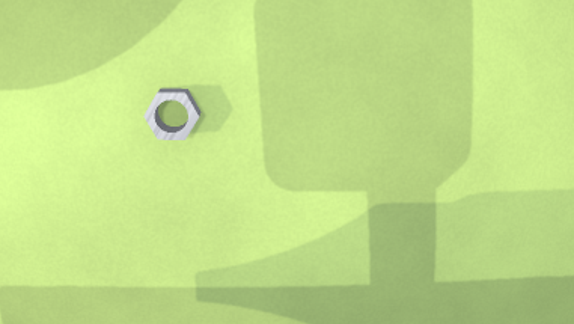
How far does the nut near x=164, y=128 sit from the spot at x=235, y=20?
2.6 cm
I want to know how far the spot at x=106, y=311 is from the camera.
12.1 cm
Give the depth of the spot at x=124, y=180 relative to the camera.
11.2 cm
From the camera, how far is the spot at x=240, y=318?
12.5 cm
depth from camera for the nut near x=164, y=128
10.6 cm
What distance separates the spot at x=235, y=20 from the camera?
10.4 cm
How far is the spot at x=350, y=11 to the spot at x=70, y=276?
8.7 cm
